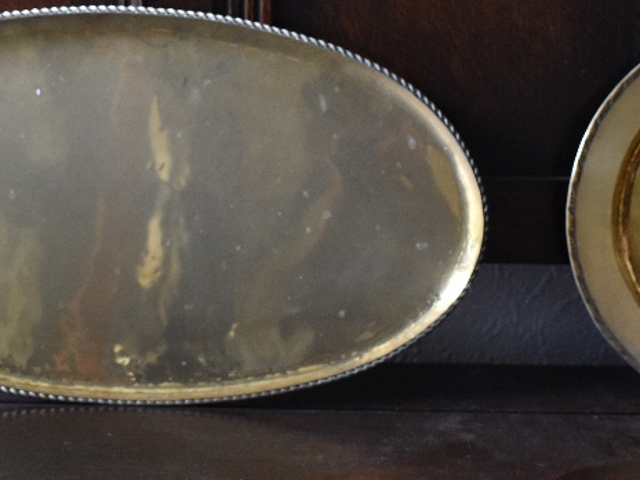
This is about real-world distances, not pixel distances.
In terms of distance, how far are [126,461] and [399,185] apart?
318mm

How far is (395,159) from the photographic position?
1055 millimetres

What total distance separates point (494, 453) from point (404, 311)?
0.15m

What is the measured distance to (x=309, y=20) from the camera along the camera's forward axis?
110 cm

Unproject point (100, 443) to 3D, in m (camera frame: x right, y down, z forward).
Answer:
(-0.18, 0.16, 1.03)

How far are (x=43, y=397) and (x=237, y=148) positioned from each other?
0.92 ft

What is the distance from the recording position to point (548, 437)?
1.04m

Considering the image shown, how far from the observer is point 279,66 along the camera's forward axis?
105cm

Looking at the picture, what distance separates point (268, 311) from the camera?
109cm

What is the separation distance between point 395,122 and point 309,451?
0.28 metres

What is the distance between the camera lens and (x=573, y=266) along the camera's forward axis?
1.06m

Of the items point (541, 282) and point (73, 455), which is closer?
point (73, 455)

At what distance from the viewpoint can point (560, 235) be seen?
1.13 metres

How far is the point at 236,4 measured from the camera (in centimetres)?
109

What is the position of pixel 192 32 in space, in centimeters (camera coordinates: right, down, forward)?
(-11, -18, 105)

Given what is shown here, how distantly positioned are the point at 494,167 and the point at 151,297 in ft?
1.08

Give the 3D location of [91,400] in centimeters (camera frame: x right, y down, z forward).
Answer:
(-20, 14, 110)

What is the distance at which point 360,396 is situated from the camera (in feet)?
3.68

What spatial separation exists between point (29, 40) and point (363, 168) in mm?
305
